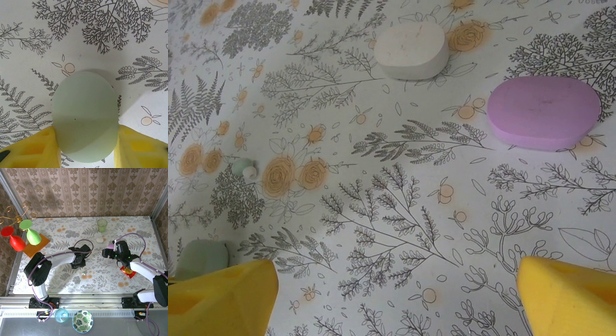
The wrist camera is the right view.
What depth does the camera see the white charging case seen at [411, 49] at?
20.4 cm
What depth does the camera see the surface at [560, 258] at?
15.4 cm
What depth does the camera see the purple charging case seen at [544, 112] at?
15.4 cm
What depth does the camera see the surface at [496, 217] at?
17.3 cm
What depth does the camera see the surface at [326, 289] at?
20.6 cm
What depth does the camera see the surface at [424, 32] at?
20.4 cm
